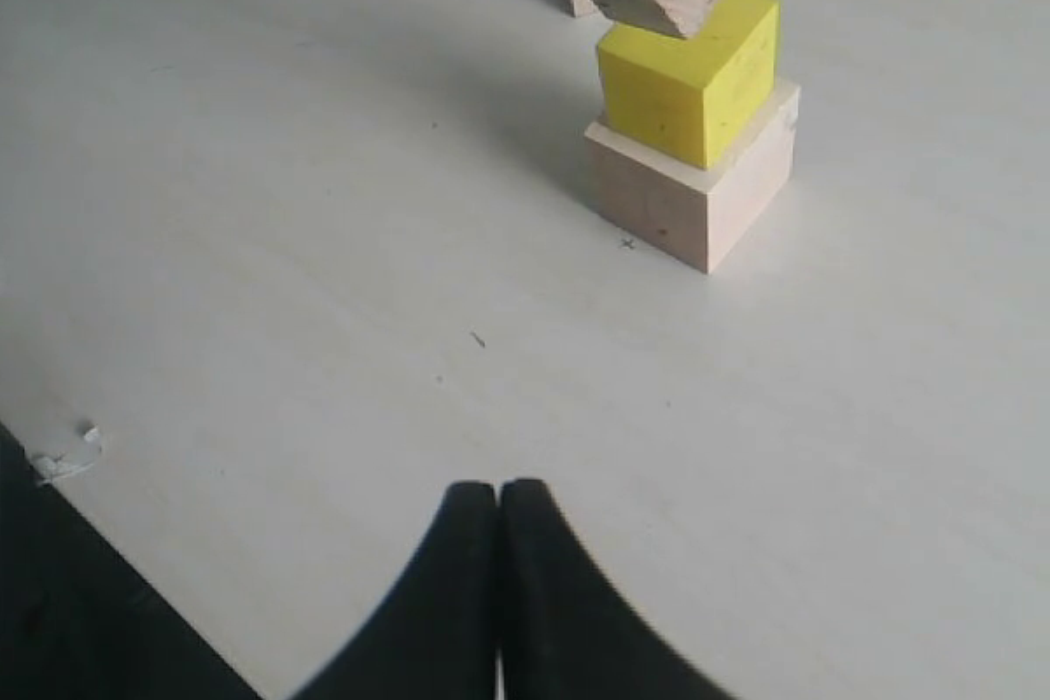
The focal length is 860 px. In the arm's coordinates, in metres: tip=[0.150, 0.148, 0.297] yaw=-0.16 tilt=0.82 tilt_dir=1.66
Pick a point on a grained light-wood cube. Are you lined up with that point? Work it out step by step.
Grained light-wood cube: at (693, 212)
Where the gripper would land if lowered straight down: (651, 663)
Error right in the image: about 0.039 m
Error up in the image: about 0.214 m
Image right, in the arm's axes = (cos(yaw), sin(yaw)) = (cos(-0.16), sin(-0.16)) = (0.987, -0.159)
Image up, in the arm's axes = (-sin(yaw), cos(yaw)) = (0.159, 0.987)
Move = error right * image right + error up * image up = 0.039 * (0.987, -0.159) + 0.214 * (0.159, 0.987) = (0.073, 0.205) m
Goal = tip + move = (0.150, 0.148) + (0.073, 0.205) = (0.223, 0.353) m
Length of the move = sqrt(0.073^2 + 0.205^2) = 0.218 m
Lined up (within 0.02 m)? 0.218 >= 0.02, so no
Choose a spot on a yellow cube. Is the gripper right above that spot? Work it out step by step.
Yellow cube: at (683, 95)
Where the gripper would land if lowered straight down: (651, 663)
Error right in the image: about 0.038 m
Error up in the image: about 0.234 m
Image right, in the arm's axes = (cos(yaw), sin(yaw)) = (cos(-0.16), sin(-0.16)) = (0.987, -0.159)
Image up, in the arm's axes = (-sin(yaw), cos(yaw)) = (0.159, 0.987)
Move = error right * image right + error up * image up = 0.038 * (0.987, -0.159) + 0.234 * (0.159, 0.987) = (0.075, 0.225) m
Goal = tip + move = (0.150, 0.148) + (0.075, 0.225) = (0.225, 0.373) m
Length of the move = sqrt(0.075^2 + 0.225^2) = 0.237 m
Lined up (within 0.02 m)? 0.237 >= 0.02, so no
